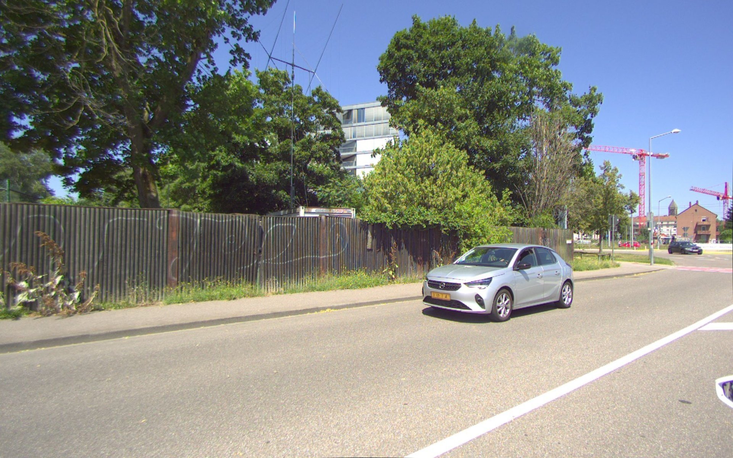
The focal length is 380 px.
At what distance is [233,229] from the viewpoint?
371 inches

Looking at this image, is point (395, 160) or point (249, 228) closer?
point (249, 228)

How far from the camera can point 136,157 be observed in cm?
1454

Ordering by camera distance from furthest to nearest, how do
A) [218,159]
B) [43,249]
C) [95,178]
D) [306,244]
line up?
[218,159] > [95,178] > [306,244] > [43,249]

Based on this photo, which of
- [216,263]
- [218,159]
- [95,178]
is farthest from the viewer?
[218,159]

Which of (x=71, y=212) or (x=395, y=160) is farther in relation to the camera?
(x=395, y=160)

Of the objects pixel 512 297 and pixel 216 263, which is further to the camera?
pixel 216 263

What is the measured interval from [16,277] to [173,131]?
9.11m

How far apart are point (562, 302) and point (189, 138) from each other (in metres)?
13.7

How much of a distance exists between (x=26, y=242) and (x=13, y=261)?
28.7 inches

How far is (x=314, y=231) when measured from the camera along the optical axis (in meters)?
10.9

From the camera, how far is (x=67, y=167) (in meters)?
15.8

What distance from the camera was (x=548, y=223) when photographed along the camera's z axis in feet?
63.4

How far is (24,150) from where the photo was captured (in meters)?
13.2

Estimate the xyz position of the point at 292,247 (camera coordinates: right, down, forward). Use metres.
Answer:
(-2.14, 0.43, 10.52)

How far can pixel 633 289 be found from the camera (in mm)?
11489

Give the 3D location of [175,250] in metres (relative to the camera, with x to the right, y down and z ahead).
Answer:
(-4.52, 0.42, 8.75)

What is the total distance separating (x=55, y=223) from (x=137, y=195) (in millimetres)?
9676

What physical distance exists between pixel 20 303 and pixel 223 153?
21.4 m

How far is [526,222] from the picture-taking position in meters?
19.6

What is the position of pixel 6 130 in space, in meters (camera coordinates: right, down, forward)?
(-12.09, -3.24, 12.53)

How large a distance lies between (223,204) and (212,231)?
1063 inches

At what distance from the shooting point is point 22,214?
723cm
